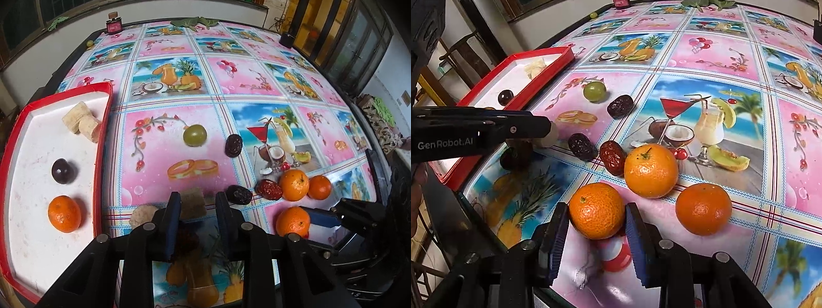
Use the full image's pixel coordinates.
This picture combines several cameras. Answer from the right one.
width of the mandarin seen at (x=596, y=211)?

approximately 3.3 centimeters

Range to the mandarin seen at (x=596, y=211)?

approximately 10.6 centimeters

